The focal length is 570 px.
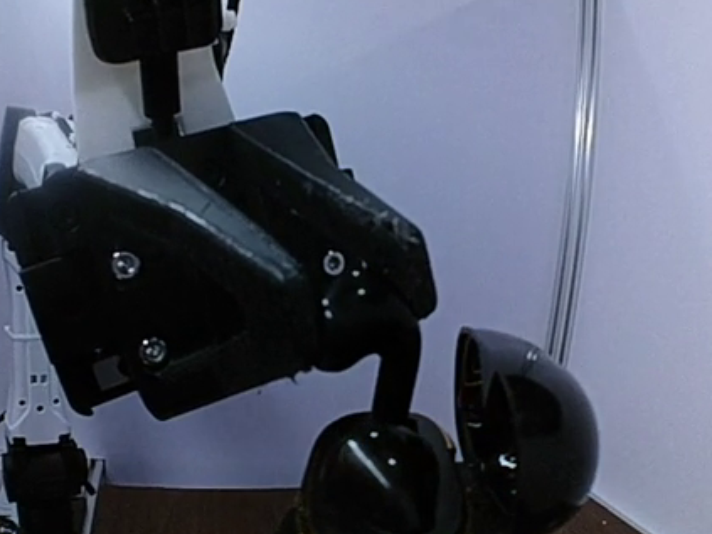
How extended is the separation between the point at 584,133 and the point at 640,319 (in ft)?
1.064

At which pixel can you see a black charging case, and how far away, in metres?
(382,499), 0.073 metres

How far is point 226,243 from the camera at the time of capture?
3.90 inches

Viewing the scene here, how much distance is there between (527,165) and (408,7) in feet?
1.026

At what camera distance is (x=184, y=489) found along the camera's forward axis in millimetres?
718

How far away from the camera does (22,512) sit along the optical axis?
49.4 centimetres

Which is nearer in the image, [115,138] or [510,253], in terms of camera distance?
[115,138]

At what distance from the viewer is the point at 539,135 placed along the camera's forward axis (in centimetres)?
87.4

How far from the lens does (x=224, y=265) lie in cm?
10.1

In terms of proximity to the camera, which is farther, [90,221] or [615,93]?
[615,93]

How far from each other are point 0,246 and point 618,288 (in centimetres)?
89.0

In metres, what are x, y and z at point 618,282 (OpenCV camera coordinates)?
(0.405, 0.028, 0.820)

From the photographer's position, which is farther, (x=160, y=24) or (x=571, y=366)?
(x=571, y=366)

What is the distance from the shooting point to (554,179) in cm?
89.6

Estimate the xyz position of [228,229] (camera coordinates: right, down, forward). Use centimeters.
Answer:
(-2.3, -0.6, 10.0)

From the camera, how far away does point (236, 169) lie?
0.136 metres

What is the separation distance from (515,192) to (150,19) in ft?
2.647

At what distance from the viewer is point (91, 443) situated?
725 mm
